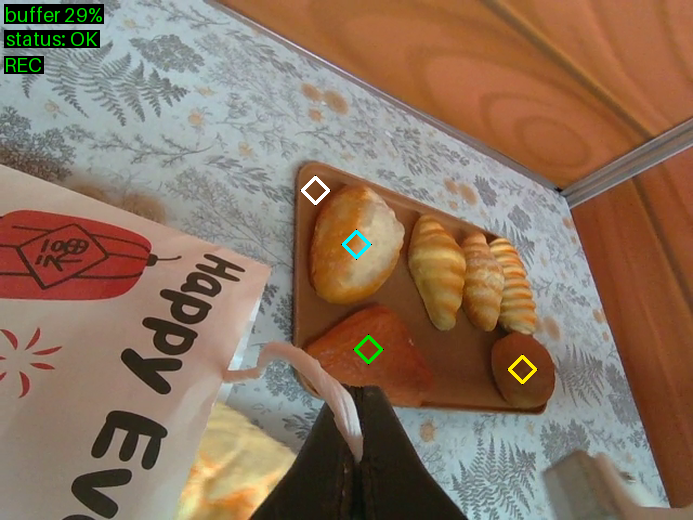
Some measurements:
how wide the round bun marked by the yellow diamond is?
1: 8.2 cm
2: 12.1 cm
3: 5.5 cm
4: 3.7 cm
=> 1
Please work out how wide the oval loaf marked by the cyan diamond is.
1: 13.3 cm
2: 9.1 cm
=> 2
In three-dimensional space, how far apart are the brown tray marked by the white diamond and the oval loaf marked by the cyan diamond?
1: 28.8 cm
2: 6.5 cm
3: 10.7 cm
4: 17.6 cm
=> 3
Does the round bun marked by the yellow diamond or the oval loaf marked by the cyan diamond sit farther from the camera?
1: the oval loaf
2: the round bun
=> 2
